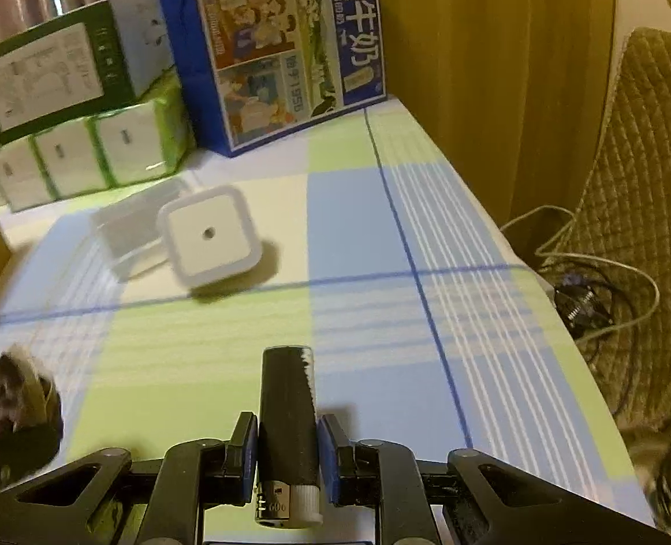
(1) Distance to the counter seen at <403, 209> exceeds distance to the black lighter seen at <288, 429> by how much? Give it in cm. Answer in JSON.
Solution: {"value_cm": 24.4}
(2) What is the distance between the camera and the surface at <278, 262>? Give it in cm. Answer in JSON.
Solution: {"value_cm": 32.8}
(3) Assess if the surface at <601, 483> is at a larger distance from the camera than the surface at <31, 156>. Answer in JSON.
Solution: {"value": false}
